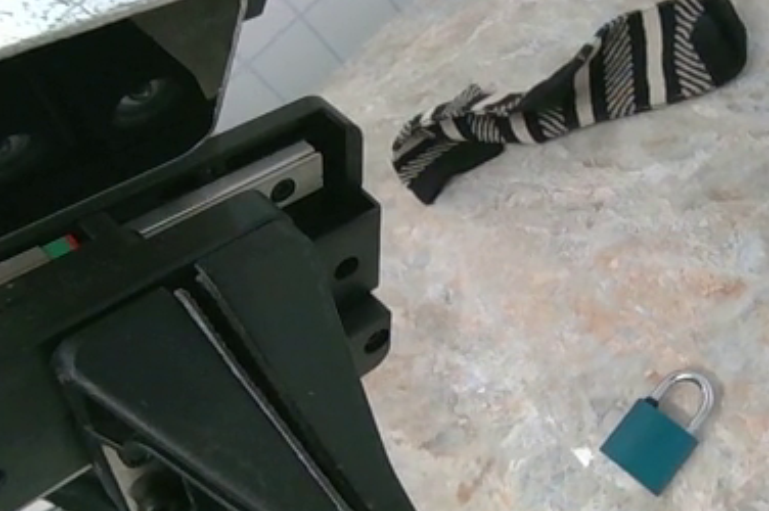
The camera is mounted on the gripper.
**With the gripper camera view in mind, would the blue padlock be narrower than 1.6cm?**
No

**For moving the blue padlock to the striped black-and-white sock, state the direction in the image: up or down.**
up

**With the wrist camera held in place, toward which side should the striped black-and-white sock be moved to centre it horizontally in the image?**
left

